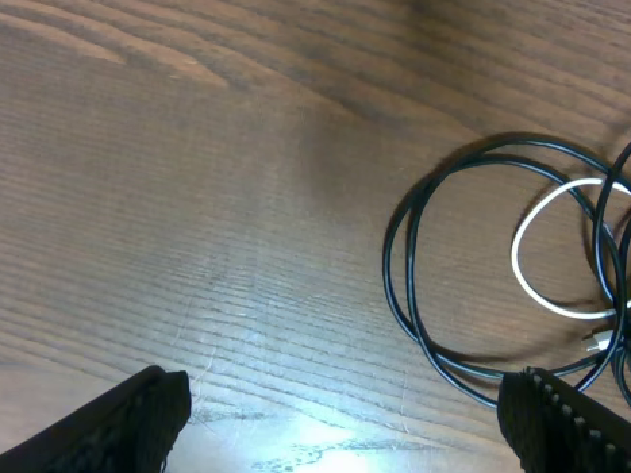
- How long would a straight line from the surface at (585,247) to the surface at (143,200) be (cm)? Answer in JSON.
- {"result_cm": 26.1}
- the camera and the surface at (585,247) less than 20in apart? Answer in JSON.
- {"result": true}
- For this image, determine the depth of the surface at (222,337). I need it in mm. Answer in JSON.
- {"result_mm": 260}
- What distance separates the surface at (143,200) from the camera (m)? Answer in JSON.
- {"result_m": 0.258}
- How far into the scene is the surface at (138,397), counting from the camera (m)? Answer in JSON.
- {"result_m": 0.089}
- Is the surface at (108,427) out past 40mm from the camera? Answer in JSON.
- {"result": true}
